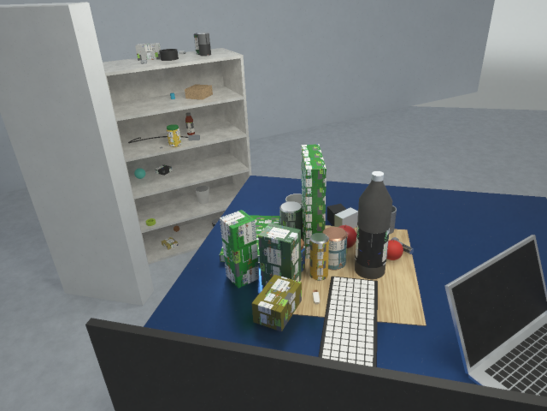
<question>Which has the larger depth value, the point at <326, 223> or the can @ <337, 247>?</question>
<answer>the point at <326, 223></answer>
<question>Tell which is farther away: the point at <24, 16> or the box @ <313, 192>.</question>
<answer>the point at <24, 16></answer>
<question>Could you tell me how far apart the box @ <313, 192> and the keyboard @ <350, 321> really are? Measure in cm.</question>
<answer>36 cm</answer>
